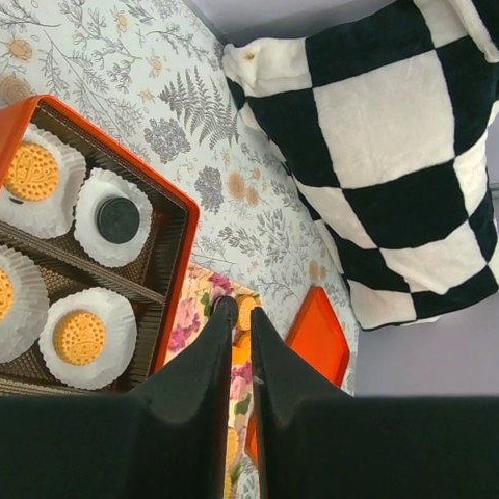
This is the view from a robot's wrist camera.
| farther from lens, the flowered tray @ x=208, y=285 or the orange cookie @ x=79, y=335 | flowered tray |
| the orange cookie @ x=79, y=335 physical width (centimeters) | 4.7 |
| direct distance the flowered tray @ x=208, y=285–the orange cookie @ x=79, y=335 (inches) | 7.8 |
